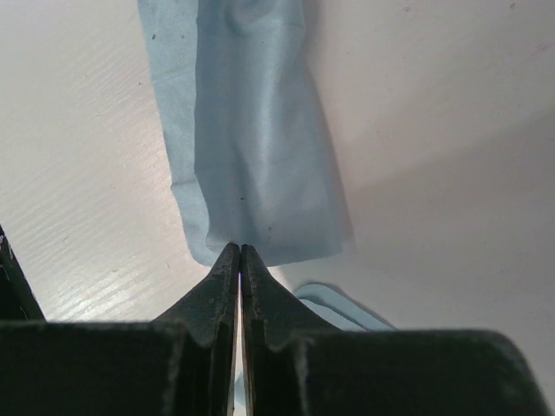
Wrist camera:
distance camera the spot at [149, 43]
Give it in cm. 16.8 cm from the camera.
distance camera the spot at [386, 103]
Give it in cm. 14.6 cm from the camera.
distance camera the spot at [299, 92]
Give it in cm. 15.0 cm from the camera.
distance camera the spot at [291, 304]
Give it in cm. 8.9 cm from the camera.
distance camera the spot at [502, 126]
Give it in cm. 13.8 cm from the camera.
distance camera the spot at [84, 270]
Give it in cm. 19.2 cm from the camera.
